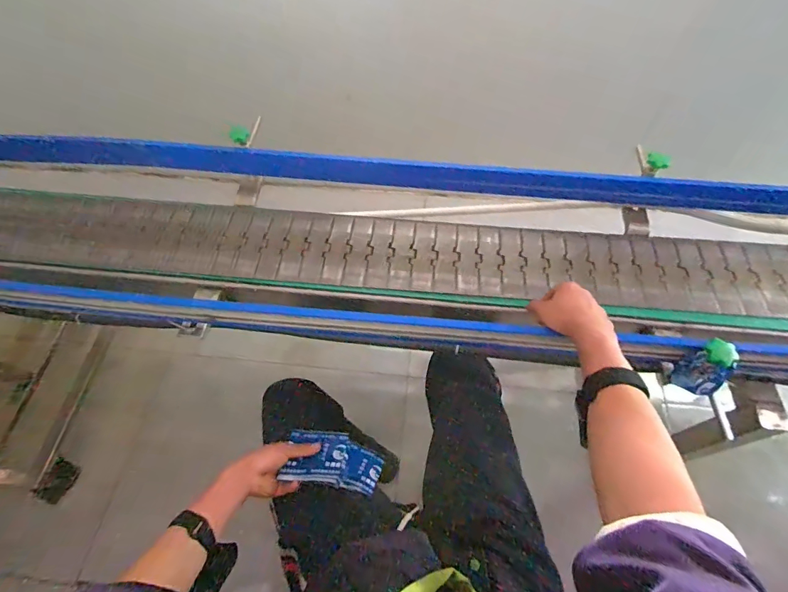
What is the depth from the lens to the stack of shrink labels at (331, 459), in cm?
65.7
